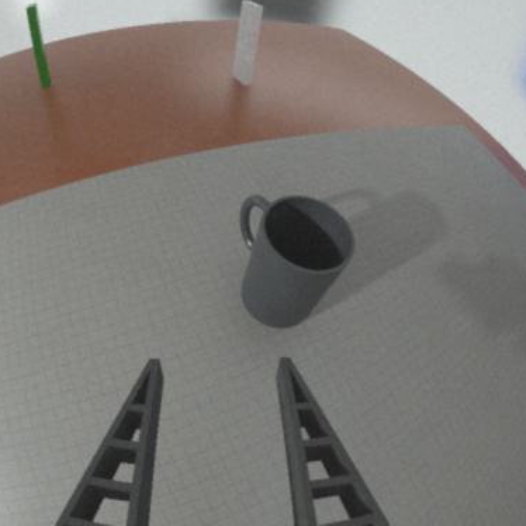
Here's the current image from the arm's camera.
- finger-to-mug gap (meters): 0.199
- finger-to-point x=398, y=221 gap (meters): 0.382
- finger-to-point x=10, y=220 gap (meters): 0.350
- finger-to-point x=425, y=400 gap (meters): 0.269
